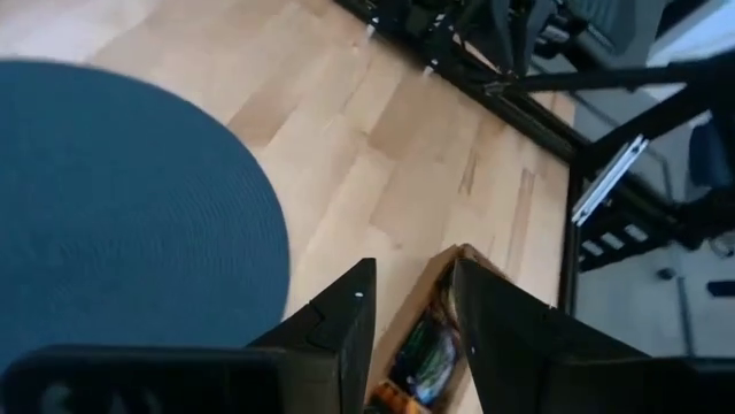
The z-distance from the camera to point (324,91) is 0.48m.
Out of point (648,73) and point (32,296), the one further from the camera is point (648,73).
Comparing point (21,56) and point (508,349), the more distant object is point (21,56).
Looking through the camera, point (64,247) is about 0.30m away.
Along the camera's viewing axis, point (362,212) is 0.43m out.
